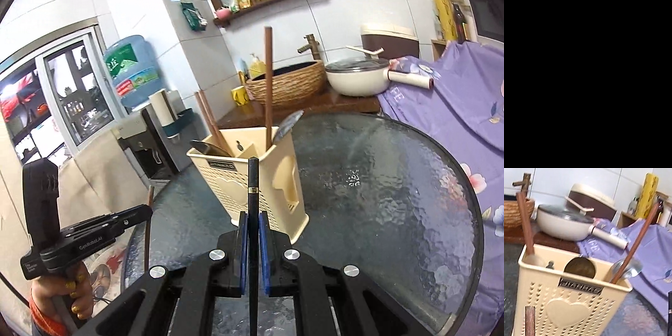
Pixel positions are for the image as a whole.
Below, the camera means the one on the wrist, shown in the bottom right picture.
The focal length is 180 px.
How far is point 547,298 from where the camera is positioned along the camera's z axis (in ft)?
0.671

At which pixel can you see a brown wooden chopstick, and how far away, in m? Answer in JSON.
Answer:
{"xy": [530, 330], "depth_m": 0.110}

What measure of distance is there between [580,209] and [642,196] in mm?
593

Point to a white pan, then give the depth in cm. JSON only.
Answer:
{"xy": [564, 221], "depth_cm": 77.7}

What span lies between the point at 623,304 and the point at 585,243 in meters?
0.438

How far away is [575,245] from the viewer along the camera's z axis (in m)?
0.851

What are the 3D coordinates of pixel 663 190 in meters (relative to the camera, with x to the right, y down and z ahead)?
(0.604, -0.489, 1.254)

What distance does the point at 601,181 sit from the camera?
124.0 centimetres

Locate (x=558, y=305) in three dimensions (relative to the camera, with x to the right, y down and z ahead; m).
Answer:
(-0.035, 0.064, 0.210)

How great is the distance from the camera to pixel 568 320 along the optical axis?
0.731 feet

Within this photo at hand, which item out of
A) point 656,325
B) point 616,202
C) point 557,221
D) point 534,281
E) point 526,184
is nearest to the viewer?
point 534,281

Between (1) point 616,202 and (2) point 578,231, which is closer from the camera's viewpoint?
(2) point 578,231

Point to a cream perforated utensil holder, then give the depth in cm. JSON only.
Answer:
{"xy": [569, 306], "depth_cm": 21.3}

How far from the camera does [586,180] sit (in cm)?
119.7

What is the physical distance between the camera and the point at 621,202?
1.368 m

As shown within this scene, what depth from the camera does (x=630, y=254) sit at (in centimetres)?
24.2

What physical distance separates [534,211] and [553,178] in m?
0.261

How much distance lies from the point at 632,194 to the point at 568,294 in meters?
1.341

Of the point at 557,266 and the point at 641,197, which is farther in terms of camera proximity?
the point at 641,197

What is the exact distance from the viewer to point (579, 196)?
1008 millimetres
